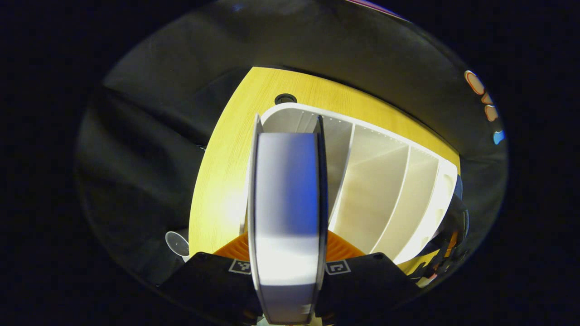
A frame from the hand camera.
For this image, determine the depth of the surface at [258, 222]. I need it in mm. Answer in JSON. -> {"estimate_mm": 63}
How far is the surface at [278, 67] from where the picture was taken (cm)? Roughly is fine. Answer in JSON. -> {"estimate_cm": 31}
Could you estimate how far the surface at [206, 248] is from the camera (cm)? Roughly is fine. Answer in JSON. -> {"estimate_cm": 24}
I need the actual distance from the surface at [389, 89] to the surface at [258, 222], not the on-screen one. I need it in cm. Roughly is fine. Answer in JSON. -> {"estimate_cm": 41}
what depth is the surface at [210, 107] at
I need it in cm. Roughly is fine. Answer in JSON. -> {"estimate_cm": 38}
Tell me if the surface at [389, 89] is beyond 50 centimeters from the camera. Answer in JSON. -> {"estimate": false}
